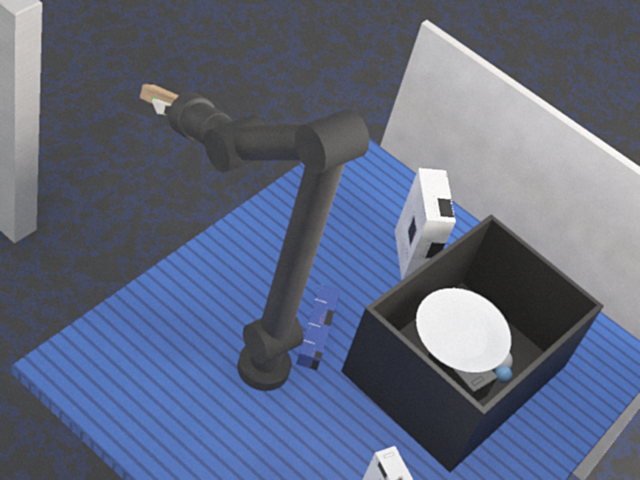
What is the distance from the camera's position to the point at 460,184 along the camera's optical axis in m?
2.992

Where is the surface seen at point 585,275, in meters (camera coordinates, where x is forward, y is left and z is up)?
(2.867, -0.657, -0.088)

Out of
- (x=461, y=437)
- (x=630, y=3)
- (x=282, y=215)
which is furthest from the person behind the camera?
(x=630, y=3)

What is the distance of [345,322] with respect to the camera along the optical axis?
2.446 metres

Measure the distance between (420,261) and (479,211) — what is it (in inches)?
21.47

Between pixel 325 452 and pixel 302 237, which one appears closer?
pixel 302 237

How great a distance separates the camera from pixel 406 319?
7.993 ft

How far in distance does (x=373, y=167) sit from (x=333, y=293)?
0.444 metres

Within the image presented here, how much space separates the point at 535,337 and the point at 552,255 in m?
0.461

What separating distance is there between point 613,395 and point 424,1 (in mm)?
2466

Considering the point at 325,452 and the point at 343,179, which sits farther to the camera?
the point at 343,179

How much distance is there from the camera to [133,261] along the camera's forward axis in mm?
3451

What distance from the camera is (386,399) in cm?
229.3

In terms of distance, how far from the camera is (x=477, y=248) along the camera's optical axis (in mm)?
2486

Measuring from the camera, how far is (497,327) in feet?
7.563

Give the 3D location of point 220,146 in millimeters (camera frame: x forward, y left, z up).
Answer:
(2014, 173, 162)

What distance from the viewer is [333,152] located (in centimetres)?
178.9

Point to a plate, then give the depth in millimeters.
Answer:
(463,330), 2292 millimeters
